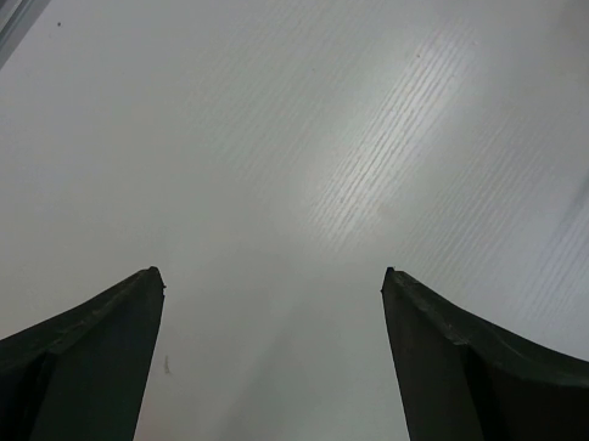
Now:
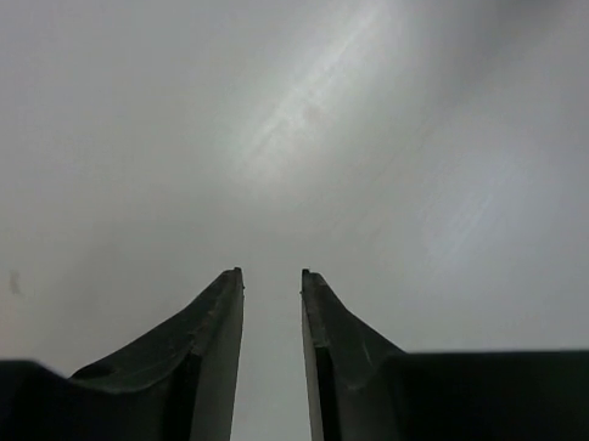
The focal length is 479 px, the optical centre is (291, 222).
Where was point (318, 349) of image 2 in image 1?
on the gripper
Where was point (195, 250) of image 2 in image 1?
[307, 336]
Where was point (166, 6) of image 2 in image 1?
[271, 151]
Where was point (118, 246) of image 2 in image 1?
[249, 336]
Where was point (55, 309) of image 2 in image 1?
[205, 388]
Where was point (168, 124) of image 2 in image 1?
[280, 239]
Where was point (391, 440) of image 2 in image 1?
on the gripper
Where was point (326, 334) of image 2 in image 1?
on the gripper
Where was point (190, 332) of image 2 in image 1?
on the gripper
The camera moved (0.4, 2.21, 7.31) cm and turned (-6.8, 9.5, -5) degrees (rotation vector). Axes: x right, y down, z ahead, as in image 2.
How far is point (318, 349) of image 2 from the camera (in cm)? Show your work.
Same point in image 1: it moves with the camera, so can't triangulate
Depth by eye ≈ 8.6 cm
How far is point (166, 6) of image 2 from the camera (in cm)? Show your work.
Same point in image 1: (271, 151)
Lens distortion: small
With the camera's turn undone = (271, 151) rotated by (6.8, -9.5, 5) degrees = (198, 84)
Disparity in y = 84 − 6 = 78 px
Pixels from centre = 84 − 222 = -138 px
Depth = (focal length × move down − pixels from centre × move ahead) ÷ disparity = (479 × 2.21 − (-138) × 7.31) ÷ 78 = (1058.59 − (-1008.78)) ÷ 78 = 2067.37 ÷ 78 = 26.5 cm
